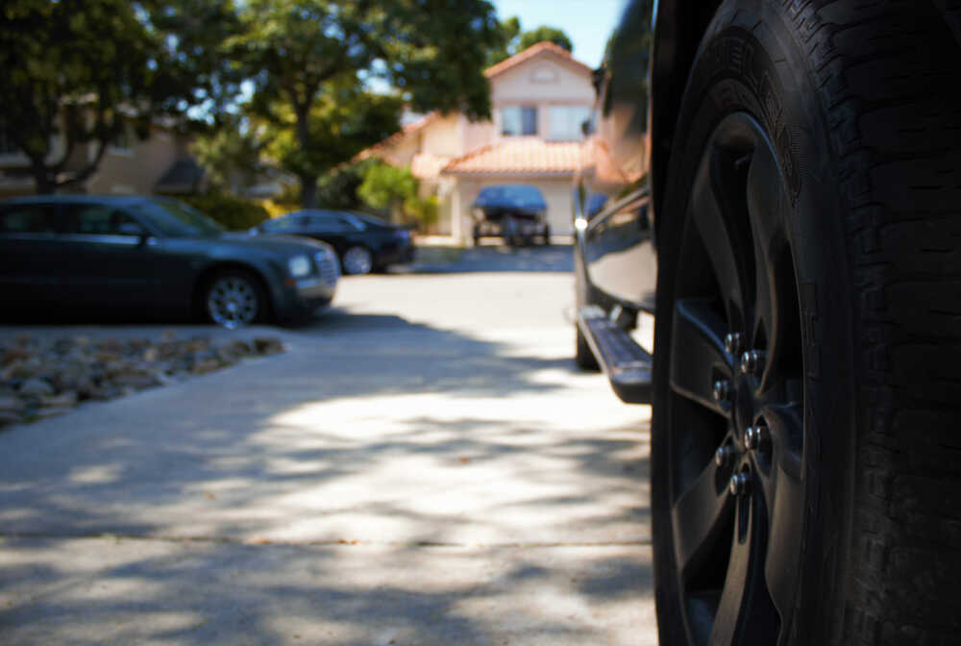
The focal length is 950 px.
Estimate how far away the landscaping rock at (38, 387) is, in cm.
535.2
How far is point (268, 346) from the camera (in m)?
7.711
